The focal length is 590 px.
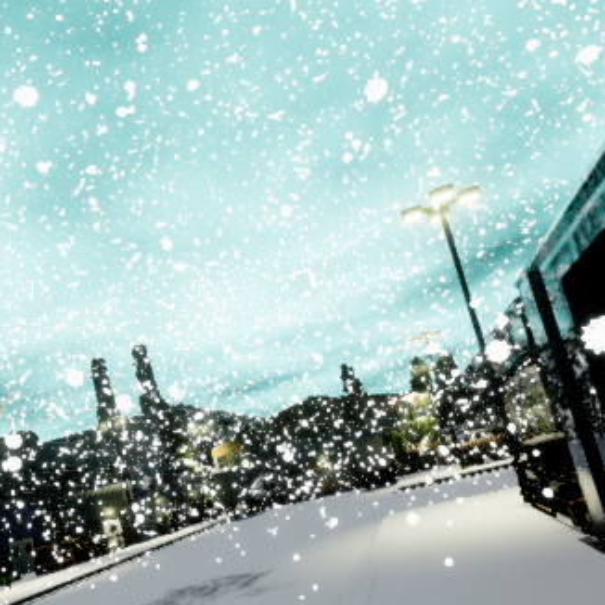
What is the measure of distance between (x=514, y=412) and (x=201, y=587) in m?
47.3

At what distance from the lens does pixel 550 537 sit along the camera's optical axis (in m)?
12.0

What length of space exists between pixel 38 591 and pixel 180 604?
521 inches

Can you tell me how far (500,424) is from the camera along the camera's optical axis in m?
68.8

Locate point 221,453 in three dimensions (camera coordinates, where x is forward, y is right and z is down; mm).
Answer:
(64111, -9216, 17252)

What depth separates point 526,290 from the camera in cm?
1146

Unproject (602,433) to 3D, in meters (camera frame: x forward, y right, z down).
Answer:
(9.84, 4.70, 2.18)

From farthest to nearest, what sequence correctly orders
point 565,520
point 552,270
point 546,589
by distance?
point 565,520 > point 552,270 > point 546,589

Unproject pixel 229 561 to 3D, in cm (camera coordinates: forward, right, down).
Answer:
(2156, -287, 1012)

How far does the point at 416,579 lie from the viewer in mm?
10609

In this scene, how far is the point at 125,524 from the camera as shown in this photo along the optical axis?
142 feet

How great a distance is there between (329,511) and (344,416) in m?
27.9

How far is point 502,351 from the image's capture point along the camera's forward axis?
422 centimetres

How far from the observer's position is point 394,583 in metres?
10.7

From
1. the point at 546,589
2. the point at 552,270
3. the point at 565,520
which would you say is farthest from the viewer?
the point at 565,520

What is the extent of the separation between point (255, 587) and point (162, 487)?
37.5 metres

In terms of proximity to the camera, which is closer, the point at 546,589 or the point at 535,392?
the point at 546,589

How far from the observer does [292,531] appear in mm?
27657

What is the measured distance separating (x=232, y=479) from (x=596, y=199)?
1744 inches

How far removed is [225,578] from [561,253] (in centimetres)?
1379

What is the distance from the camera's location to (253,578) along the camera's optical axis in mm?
16409
